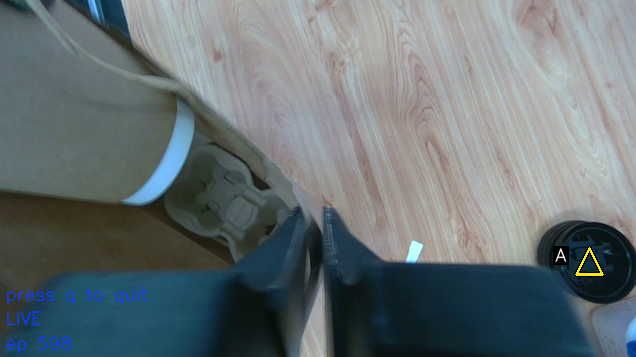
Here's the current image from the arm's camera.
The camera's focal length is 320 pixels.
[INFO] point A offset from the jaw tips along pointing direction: 0.082m
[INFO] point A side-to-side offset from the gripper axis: 0.329m right
